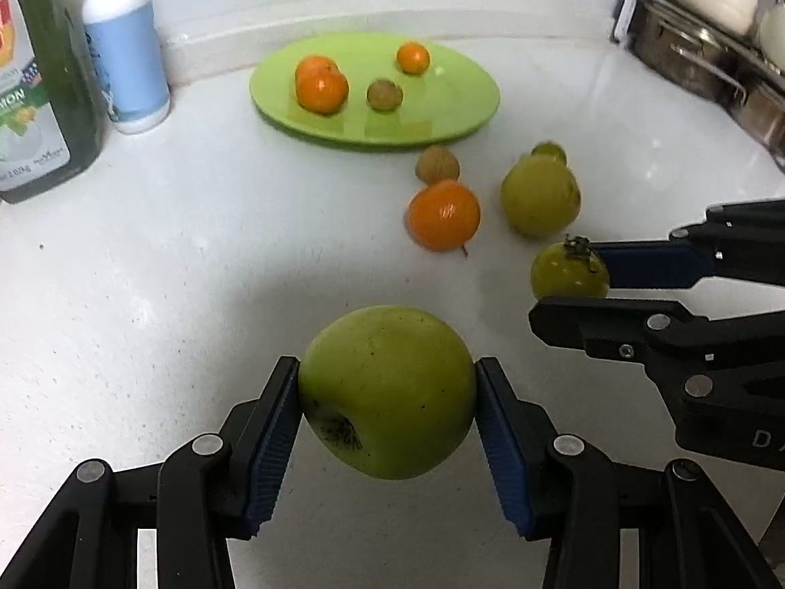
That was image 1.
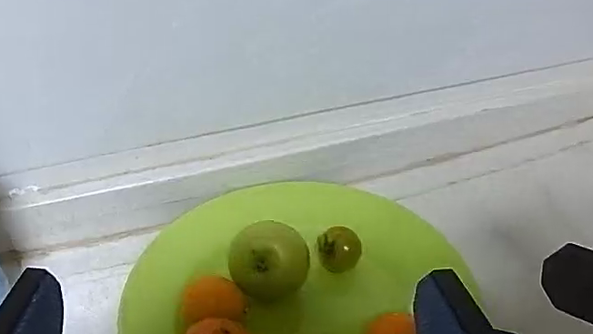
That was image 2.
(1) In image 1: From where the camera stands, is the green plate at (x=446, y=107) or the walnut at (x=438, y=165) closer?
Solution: That would be the walnut.
